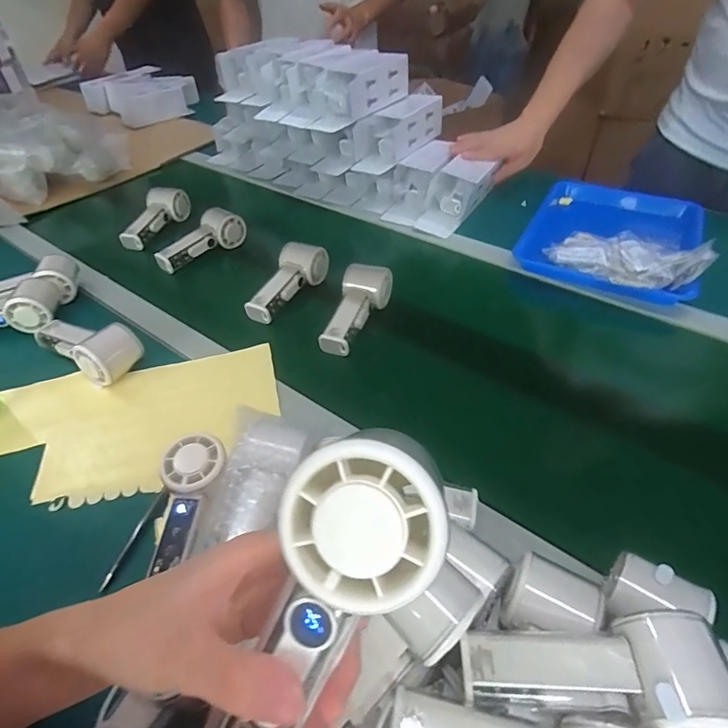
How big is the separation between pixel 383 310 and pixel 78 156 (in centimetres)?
78.2

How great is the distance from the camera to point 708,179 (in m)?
0.87

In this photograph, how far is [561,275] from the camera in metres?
0.69

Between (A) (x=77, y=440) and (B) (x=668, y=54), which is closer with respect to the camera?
(A) (x=77, y=440)

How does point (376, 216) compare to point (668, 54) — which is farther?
point (668, 54)

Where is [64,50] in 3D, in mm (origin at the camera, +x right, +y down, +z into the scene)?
(-1061, -1108, 1588)

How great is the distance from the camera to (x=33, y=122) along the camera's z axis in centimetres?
90.9

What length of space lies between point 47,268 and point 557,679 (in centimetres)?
74.6

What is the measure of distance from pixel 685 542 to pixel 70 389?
838 millimetres

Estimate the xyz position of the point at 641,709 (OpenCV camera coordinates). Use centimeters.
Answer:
(15.7, 19.7, 26.2)

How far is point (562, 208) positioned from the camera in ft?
2.90

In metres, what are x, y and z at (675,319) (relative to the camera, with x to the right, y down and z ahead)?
(0.430, -0.062, 0.642)

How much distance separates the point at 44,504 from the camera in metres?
0.44

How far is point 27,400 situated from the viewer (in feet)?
1.78

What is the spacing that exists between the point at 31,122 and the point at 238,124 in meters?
0.41

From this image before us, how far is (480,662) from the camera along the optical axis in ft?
0.93

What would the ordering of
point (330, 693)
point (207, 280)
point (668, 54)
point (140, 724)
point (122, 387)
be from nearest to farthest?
point (330, 693), point (140, 724), point (122, 387), point (207, 280), point (668, 54)

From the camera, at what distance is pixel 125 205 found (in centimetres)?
102.7

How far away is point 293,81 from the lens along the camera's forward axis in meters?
0.89

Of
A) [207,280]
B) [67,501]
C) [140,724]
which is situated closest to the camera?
[140,724]

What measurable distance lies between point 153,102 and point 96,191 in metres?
0.46

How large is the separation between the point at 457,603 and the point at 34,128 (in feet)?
3.73

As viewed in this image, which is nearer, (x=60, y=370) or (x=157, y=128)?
(x=60, y=370)
